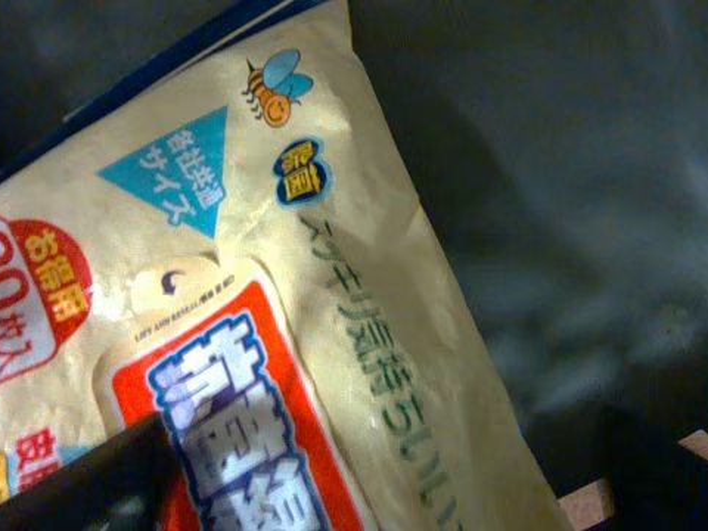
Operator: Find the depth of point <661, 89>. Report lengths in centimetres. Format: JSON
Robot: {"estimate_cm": 13.5}
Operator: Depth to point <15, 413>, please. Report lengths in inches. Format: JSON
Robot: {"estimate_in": 4.0}
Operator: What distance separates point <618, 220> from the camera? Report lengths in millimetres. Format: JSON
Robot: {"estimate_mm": 145}
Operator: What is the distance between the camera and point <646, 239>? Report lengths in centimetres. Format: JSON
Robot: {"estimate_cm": 14.6}
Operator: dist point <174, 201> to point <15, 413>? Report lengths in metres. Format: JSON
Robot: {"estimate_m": 0.054}
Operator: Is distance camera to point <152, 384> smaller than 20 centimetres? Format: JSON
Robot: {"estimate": true}
